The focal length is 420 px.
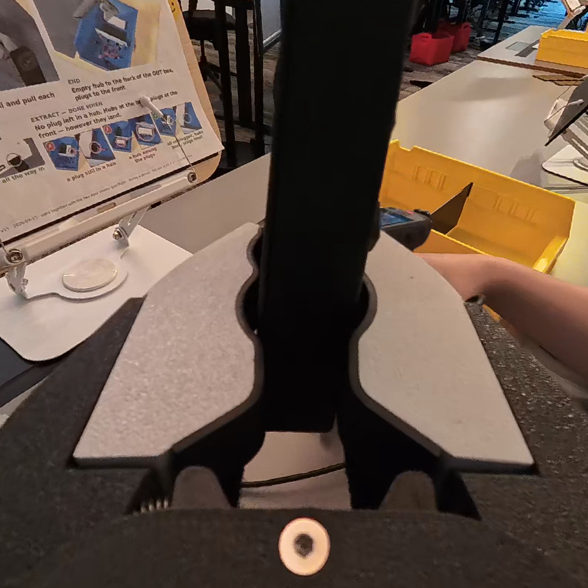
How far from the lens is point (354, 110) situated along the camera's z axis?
70mm

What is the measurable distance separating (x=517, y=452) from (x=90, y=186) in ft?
1.369

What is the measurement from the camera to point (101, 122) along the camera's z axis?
15.54 inches

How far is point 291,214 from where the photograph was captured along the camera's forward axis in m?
0.080

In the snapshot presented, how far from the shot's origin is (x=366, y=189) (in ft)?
0.253

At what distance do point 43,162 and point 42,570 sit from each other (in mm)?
394

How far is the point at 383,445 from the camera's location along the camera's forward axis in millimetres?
72

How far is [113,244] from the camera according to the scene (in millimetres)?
584

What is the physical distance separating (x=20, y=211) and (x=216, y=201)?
364mm

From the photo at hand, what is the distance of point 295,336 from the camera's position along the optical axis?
0.309ft

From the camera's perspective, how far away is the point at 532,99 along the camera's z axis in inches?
52.22

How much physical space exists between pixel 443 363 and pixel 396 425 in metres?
0.018

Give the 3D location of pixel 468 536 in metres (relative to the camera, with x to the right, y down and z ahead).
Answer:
(0.021, 0.029, 0.053)

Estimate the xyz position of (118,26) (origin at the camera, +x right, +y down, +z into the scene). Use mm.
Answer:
(-173, -265, 391)

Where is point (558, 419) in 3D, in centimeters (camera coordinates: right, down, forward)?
(4.4, 2.0, 7.0)

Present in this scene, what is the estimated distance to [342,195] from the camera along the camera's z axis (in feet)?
0.255
